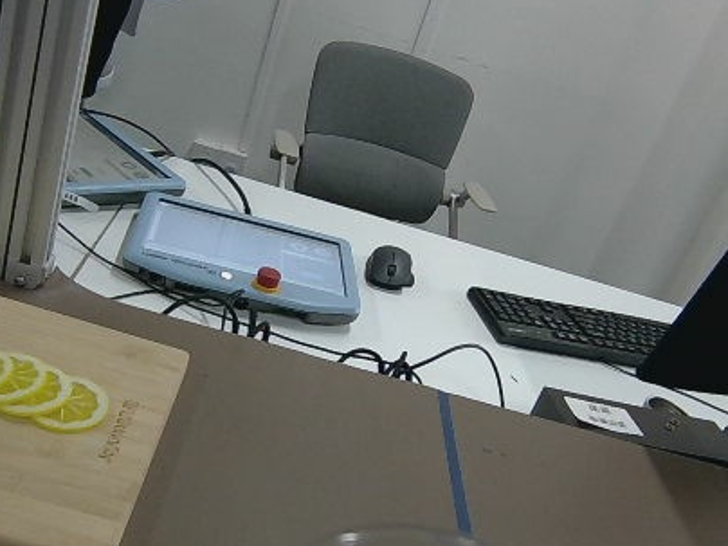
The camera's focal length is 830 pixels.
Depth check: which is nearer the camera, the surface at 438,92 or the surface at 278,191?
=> The surface at 278,191
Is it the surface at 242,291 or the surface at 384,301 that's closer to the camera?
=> The surface at 242,291
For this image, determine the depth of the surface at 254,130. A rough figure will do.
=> 2.6 meters
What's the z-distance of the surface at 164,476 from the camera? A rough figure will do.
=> 0.6 meters
